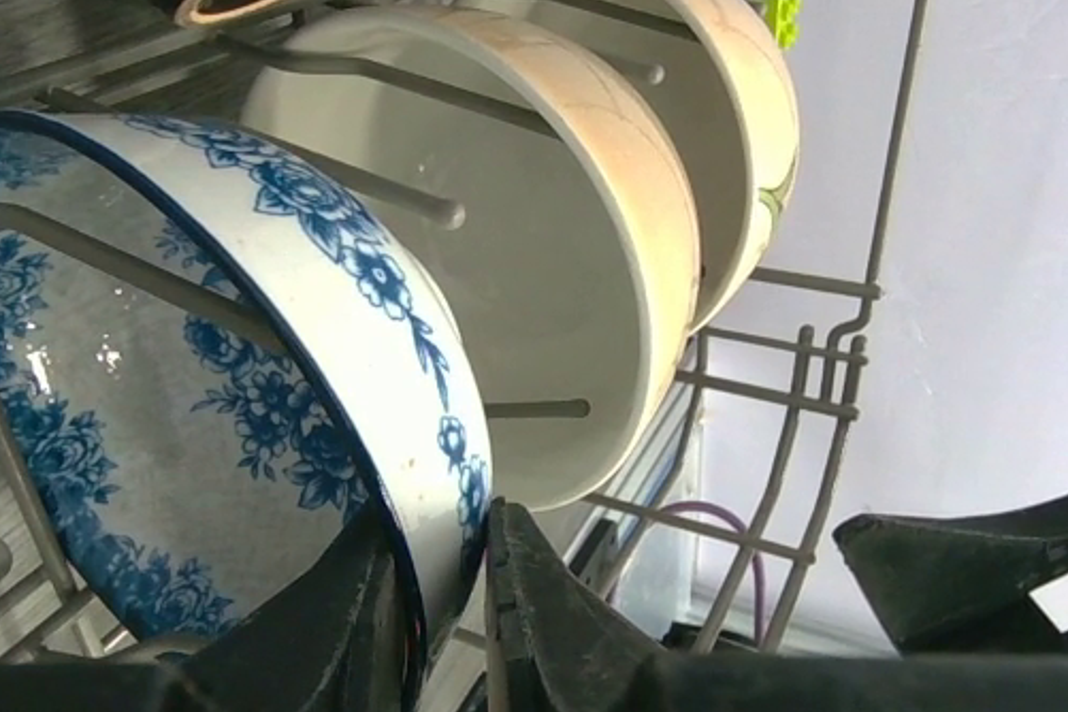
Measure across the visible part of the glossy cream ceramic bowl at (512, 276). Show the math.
Real span ≈ 9.2 cm
Edges: (373, 8), (651, 412)
Apparent span = sqrt((651 - 373)^2 + (412 - 8)^2) = 490 px
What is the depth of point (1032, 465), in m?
0.665
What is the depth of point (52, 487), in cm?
19.2
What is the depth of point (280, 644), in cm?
8.2
